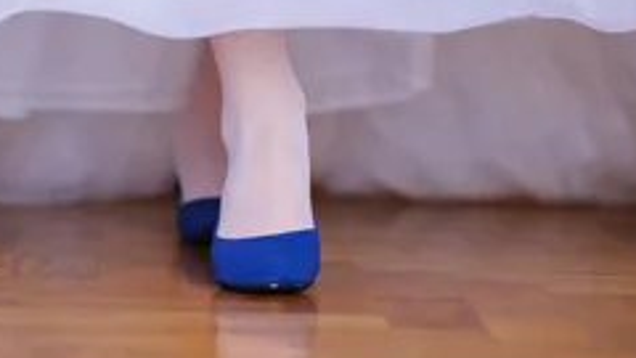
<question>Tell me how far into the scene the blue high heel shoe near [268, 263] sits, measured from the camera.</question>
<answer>Around 75.7 in</answer>
